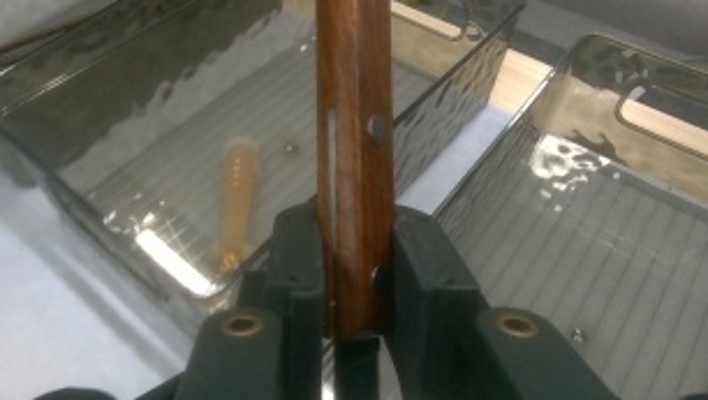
In camera coordinates, the wooden-handled utensil at pixel x=352, y=107 has a depth of 92mm.
The distance from the wooden-handled utensil at pixel x=352, y=107 to pixel x=93, y=285 is 225mm.
Pixel x=93, y=285 has a depth from the camera of 257mm.
The distance between the lens and pixel x=473, y=236 is 291mm.
Going straight from pixel x=450, y=341 to pixel x=204, y=128 covers 288mm.
